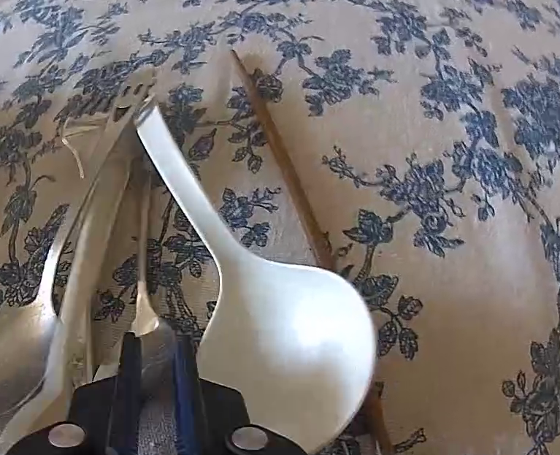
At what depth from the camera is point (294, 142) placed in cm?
19.1

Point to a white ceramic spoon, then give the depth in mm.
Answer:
[291,330], 129 mm

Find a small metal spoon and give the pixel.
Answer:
(151, 330)

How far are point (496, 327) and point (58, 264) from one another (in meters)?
0.16

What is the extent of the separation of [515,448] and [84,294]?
157mm

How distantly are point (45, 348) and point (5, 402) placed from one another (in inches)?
0.98

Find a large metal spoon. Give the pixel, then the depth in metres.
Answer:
(6, 373), 0.127 metres

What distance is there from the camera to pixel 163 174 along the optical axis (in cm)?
16.8

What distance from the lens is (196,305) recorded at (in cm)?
14.8

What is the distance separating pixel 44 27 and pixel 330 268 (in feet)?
0.91

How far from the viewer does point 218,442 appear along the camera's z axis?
0.248 ft

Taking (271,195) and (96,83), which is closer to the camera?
(271,195)

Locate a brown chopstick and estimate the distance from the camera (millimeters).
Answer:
[283, 162], 182 millimeters

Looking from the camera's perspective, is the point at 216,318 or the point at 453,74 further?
the point at 453,74

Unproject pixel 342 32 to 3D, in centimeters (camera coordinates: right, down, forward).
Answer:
(4.1, -11.0, 24.2)

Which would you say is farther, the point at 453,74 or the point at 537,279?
the point at 453,74

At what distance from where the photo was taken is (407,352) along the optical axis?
0.451ft

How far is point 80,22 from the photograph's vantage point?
0.903 feet

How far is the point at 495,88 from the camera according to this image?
0.697 feet

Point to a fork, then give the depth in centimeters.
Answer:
(115,133), 18.1 centimeters

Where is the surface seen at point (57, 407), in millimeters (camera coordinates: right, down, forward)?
(-68, 58, 121)

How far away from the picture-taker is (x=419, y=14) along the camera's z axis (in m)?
0.26
